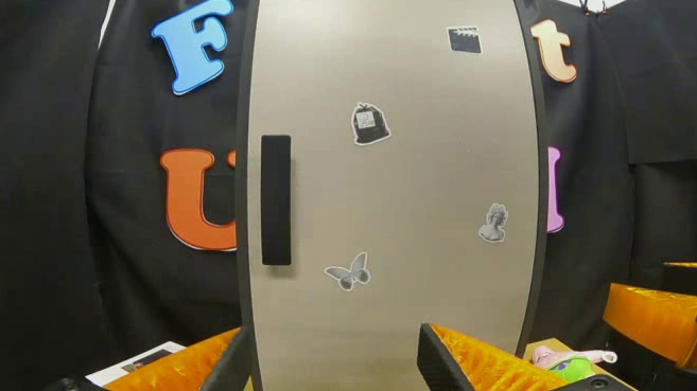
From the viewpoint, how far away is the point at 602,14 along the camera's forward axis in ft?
2.474

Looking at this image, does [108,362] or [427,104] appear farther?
[108,362]

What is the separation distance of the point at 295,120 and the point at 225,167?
52.2cm

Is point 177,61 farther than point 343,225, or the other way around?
point 177,61

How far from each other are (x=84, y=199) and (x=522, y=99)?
100.9 cm

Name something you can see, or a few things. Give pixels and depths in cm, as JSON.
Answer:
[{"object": "beige cabinet", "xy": [401, 221], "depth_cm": 35.0}, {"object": "black handle", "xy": [276, 201], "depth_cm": 32.9}]

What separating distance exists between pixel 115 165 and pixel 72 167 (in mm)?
128

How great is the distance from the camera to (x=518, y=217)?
0.358 metres

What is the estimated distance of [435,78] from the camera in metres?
0.351

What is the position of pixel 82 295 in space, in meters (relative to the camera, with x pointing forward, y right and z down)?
(0.677, -0.722, 0.319)

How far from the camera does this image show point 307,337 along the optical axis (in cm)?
34.7

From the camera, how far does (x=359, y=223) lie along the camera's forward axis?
347 mm

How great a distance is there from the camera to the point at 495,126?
1.168 feet

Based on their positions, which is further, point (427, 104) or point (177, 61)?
point (177, 61)

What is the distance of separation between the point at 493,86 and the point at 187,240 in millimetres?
771

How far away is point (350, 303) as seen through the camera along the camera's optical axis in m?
0.348

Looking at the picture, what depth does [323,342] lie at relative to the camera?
0.348m

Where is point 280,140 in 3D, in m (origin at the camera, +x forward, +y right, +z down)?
(0.329, -0.068, -0.062)
